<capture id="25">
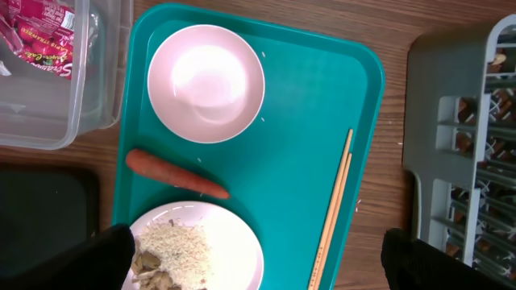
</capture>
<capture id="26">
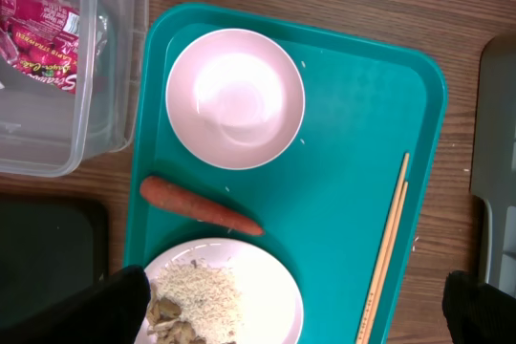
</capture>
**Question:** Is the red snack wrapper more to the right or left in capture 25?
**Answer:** left

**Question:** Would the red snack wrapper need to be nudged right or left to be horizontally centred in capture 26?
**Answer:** right

